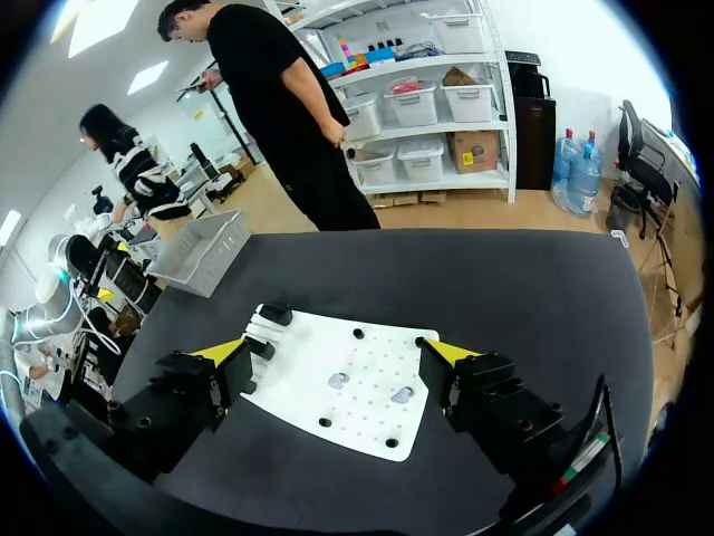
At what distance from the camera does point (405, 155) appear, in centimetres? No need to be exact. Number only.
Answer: 138
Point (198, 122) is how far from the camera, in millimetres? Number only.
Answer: 3618
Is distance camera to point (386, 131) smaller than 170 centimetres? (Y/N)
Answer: Y
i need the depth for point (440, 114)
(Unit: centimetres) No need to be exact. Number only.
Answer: 120
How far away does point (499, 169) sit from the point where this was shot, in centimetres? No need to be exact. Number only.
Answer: 132
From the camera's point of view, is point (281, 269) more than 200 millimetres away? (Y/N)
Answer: Y
